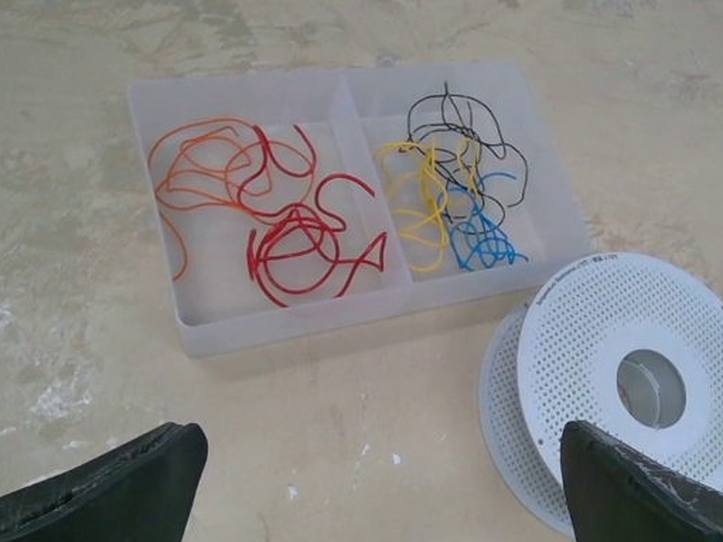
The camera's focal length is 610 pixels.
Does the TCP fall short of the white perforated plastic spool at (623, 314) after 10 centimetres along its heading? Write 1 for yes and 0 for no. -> 1
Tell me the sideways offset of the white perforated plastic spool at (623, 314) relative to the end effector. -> Roughly 154 millimetres to the right for the white perforated plastic spool at (623, 314).
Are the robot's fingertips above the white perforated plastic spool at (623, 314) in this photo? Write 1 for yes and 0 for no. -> 0.
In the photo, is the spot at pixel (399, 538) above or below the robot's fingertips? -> In the photo, the spot at pixel (399, 538) is below the robot's fingertips.
